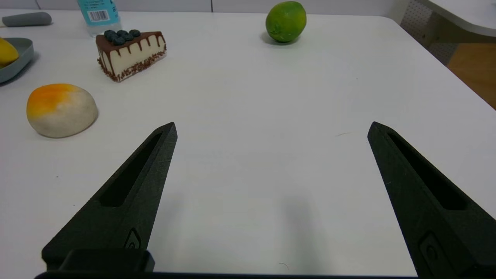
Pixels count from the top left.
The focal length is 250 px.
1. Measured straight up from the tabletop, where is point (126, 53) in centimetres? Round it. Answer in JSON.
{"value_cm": 4}
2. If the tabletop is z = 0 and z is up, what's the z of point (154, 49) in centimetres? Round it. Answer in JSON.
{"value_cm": 2}
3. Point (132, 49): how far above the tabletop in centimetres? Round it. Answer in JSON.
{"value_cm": 4}
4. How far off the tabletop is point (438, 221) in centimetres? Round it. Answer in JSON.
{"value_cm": 12}
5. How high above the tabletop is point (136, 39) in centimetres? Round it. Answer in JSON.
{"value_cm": 4}
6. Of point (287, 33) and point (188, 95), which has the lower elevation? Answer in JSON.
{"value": "point (188, 95)"}
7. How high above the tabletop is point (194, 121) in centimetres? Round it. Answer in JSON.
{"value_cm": 0}
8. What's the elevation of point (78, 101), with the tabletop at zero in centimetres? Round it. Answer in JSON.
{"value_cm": 3}
